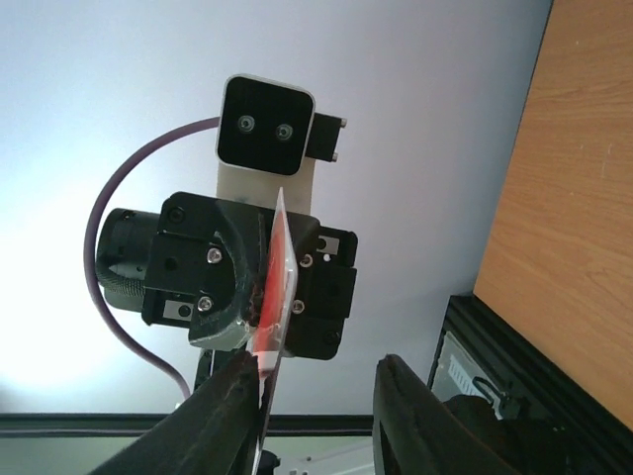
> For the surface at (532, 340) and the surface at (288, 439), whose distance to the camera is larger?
the surface at (288, 439)
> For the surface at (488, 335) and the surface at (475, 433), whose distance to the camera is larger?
the surface at (488, 335)
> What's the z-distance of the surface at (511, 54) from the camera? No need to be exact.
around 602 millimetres
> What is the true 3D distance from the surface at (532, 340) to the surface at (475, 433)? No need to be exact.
around 163 millimetres
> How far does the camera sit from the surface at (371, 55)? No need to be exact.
around 583 millimetres
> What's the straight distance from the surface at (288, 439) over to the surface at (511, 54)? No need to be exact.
around 778 millimetres
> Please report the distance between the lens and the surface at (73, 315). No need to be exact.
around 656 millimetres
